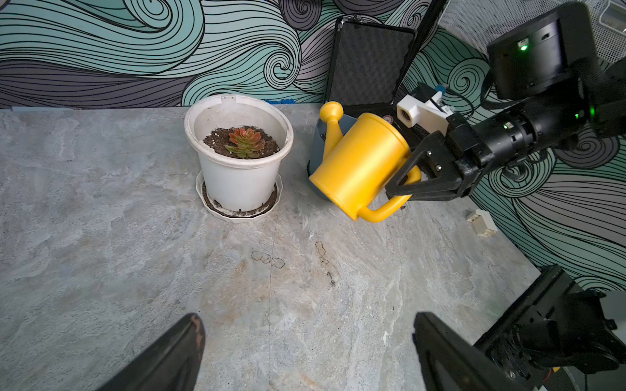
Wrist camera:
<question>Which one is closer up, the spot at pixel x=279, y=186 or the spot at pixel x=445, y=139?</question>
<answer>the spot at pixel x=445, y=139</answer>
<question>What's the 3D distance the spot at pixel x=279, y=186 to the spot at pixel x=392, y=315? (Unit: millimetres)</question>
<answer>roughly 314 mm</answer>
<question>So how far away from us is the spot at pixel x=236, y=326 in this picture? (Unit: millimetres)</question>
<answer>roughly 317 mm</answer>
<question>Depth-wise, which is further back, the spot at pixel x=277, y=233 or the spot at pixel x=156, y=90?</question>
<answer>the spot at pixel x=156, y=90</answer>
